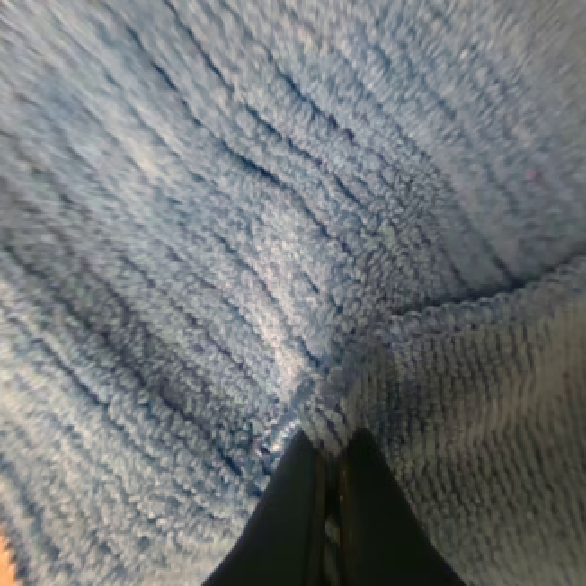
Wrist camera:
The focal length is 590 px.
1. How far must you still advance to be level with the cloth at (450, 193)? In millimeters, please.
28 mm
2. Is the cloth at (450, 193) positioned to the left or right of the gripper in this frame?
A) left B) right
B) right
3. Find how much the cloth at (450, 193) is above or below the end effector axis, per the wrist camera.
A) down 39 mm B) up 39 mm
B) up 39 mm
